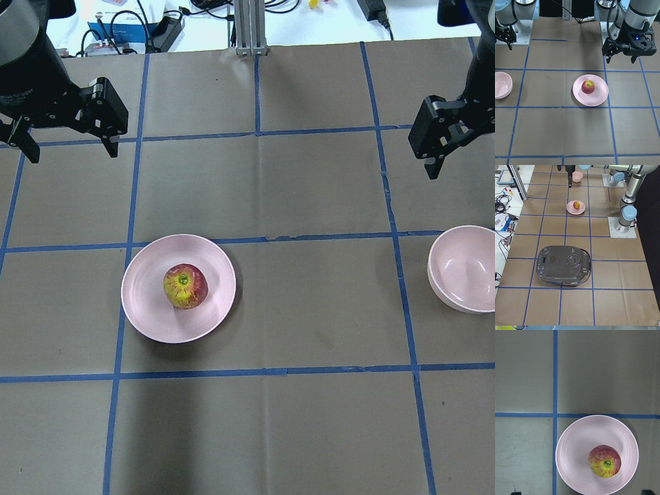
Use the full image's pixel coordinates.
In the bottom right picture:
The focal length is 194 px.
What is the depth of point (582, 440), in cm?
48.2
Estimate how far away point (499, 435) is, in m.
0.485
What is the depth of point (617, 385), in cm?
47.1
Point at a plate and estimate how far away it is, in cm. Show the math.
Position in the image: (572, 451)
Endpoints: (555, 455), (638, 455)
Size in pixels = 638 - 555 = 83 px
Actual size ~ 19.9 cm
Distance = focal length * actual size / size in pixels = 194 * 19.9 / 83 = 46.5 cm
